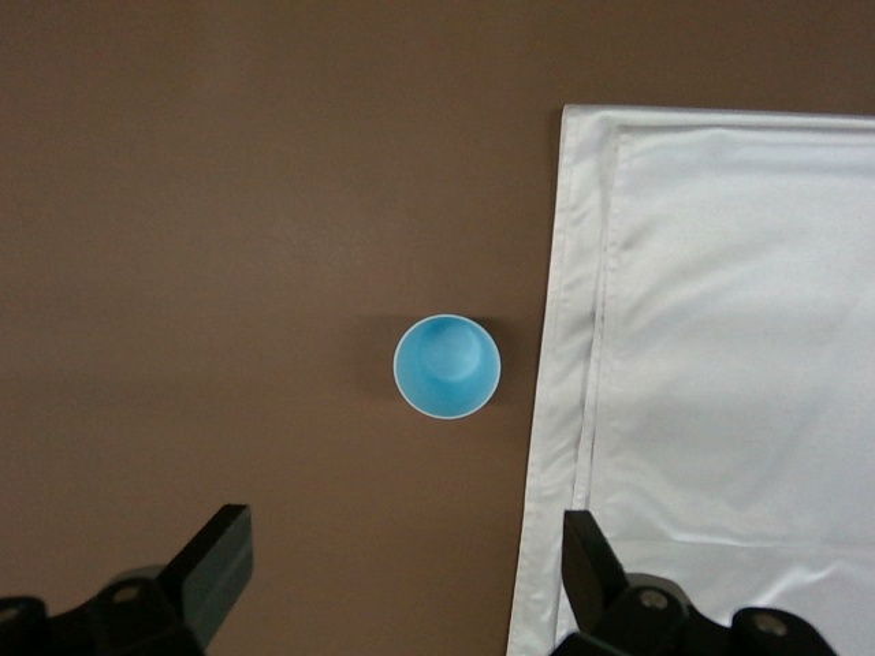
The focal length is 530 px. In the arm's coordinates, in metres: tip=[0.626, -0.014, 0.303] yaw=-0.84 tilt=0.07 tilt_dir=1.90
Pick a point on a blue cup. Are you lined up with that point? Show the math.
Blue cup: pixel (447, 361)
Going straight down, the gripper lands at: (451, 385)
Error right in the image: about -0.004 m
Error up in the image: about 0.020 m
Image right, in the arm's axes = (cos(yaw), sin(yaw)) = (cos(-0.84), sin(-0.84)) = (0.667, -0.745)
Image up, in the arm's axes = (-sin(yaw), cos(yaw)) = (0.745, 0.667)
Move = error right * image right + error up * image up = -0.004 * (0.667, -0.745) + 0.020 * (0.745, 0.667) = (0.012, 0.016) m
Target = tip + move = (0.626, -0.014) + (0.012, 0.016) = (0.638, 0.002) m
Distance to move = sqrt(0.012^2 + 0.016^2) = 0.02000 m
Lined up (within 0.02 m)? 0.02000 >= 0.02, so no
